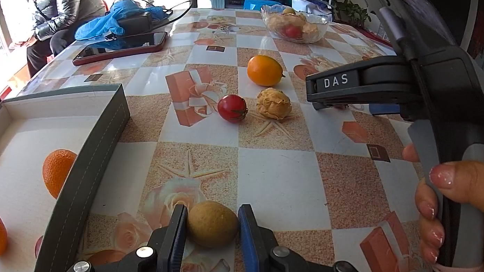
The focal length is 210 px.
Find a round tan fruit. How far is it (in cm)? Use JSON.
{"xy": [212, 224], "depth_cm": 10.4}
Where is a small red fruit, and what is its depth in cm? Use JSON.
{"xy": [231, 107], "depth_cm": 16.6}
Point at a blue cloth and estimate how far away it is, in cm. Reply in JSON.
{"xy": [123, 8], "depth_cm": 30.6}
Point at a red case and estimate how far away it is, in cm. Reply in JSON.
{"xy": [134, 51], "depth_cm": 27.7}
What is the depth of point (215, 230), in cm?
10.4
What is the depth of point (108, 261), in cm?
10.7
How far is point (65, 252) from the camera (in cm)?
9.5
